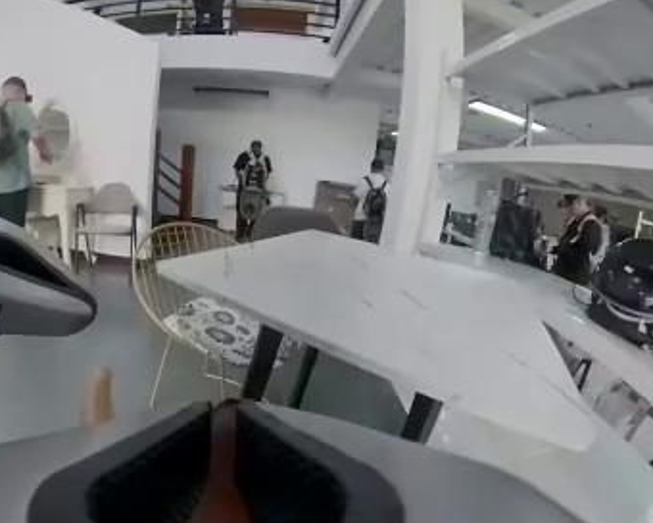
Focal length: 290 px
Between the spot at <266, 254> and the spot at <246, 224>, the more distant from the lens is the spot at <246, 224>.
Relative to the camera, the spot at <62, 410> sits at a depth of 73 centimetres.
From where the picture was taken, the spot at <114, 331> is about 132 centimetres away.
Depth-wise, of the spot at <342, 162> and the spot at <421, 297>, the nearer is the spot at <421, 297>.
The vector from the spot at <246, 224> to the spot at <421, 297> has a length of 382 centimetres.
